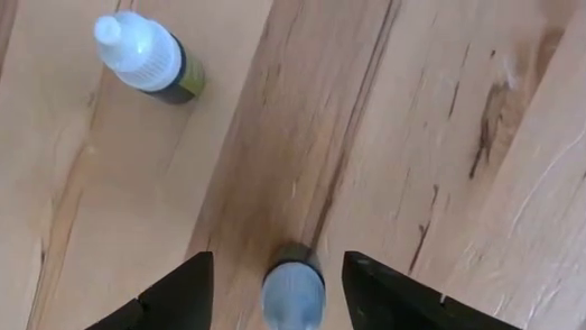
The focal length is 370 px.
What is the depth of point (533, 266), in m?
0.123
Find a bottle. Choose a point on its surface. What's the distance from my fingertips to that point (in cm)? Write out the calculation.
Where the fingertips would meet: pixel (283, 265), depth ≈ 10.9 cm
Bottle: pixel (143, 54), depth ≈ 9.1 cm
Ahead = object depth - fingertip depth = 9.1 - 10.9 = -1.8 cm
Right of the fingertips ≈ -3.7 cm
Down from the fingertips ≈ -5.6 cm
Total distance = sqrt(ahead^2 + right^2 + down^2) = sqrt((-1.8)^2 + (-3.7)^2 + (-5.6)^2) = 6.9 cm
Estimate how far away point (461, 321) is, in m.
0.064
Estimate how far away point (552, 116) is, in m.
0.117
